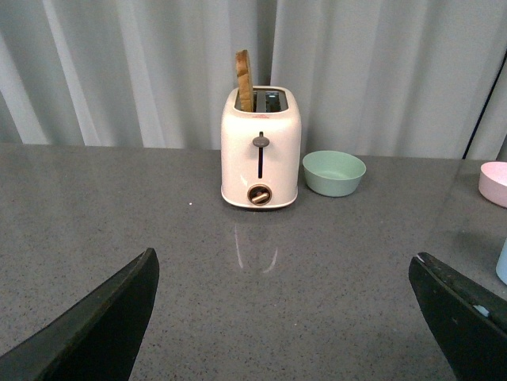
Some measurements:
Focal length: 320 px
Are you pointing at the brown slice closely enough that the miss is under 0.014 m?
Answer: No.
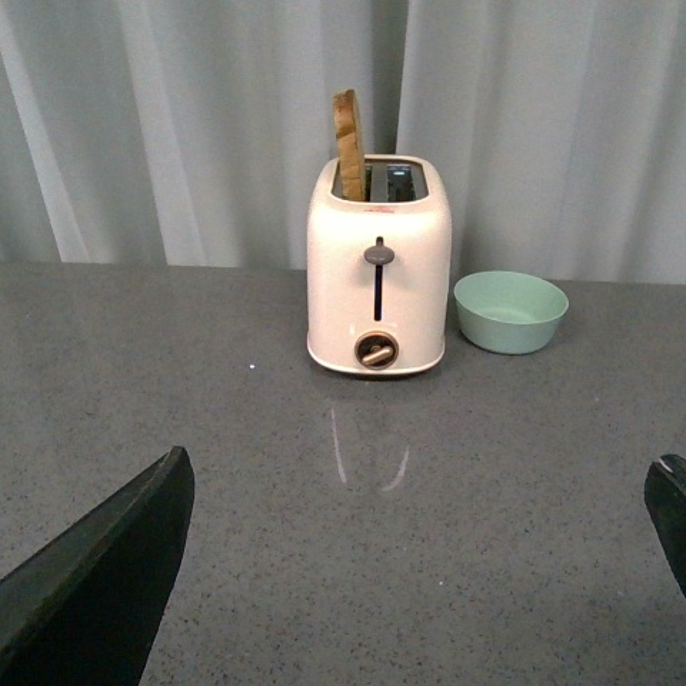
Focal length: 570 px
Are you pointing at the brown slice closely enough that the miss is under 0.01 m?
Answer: No.
